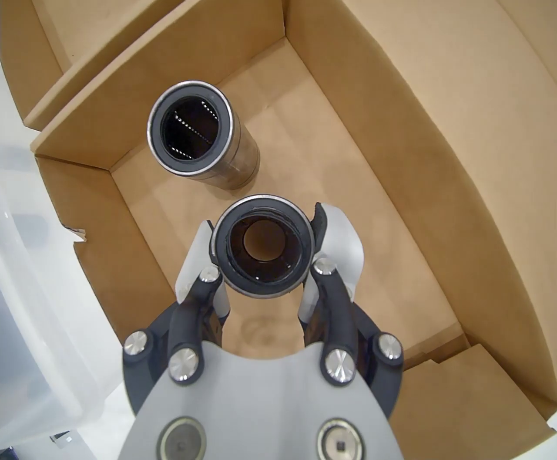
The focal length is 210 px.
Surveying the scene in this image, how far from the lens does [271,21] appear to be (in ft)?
0.487

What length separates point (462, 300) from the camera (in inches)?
5.39

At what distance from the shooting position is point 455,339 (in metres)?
0.154

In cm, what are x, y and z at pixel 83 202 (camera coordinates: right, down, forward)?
(-15.0, -1.5, 15.9)

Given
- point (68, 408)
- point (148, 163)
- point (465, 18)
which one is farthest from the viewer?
point (68, 408)

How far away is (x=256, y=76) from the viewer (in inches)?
6.80

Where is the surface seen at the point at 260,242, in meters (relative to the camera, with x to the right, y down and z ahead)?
(-0.010, 0.018, 0.171)

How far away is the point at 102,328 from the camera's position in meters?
0.209

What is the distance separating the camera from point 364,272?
0.538 feet

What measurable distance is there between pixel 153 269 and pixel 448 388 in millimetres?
250

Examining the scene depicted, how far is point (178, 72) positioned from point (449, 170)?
7.33 inches

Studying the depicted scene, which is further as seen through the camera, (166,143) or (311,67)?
(311,67)

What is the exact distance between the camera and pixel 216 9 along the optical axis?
0.123m

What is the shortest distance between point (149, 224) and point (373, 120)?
20.3cm

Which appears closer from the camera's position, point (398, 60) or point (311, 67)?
point (398, 60)

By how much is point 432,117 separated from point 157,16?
178 millimetres

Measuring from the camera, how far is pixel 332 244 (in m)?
0.099
